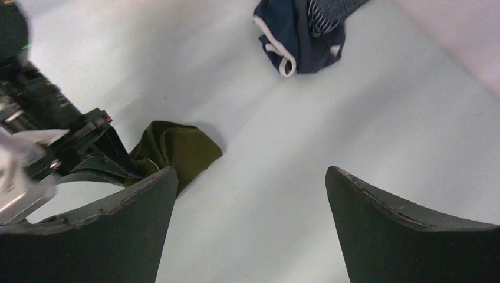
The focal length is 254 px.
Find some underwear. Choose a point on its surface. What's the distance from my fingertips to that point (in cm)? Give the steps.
Where the fingertips would meet: pixel (251, 171), depth ~ 14.9 cm
Underwear: pixel (176, 150), depth ~ 36.1 cm
Forward = object depth - fingertip depth = 36.1 - 14.9 = 21.2 cm
Right of the fingertips ~ -10.7 cm
Down from the fingertips ~ -0.6 cm
Straight-line distance = sqrt(forward**2 + right**2 + down**2) = sqrt(21.2**2 + (-10.7)**2 + (-0.6)**2) = 23.8 cm
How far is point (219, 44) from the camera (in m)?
0.425
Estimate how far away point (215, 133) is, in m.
0.385
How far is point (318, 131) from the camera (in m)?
0.403
